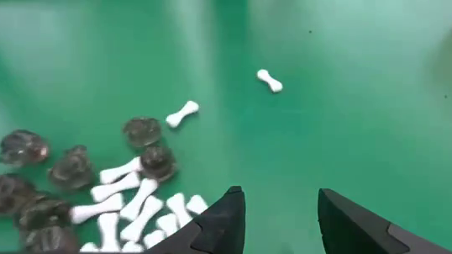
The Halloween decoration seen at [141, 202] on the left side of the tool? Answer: yes
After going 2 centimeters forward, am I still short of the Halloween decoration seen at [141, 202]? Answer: yes
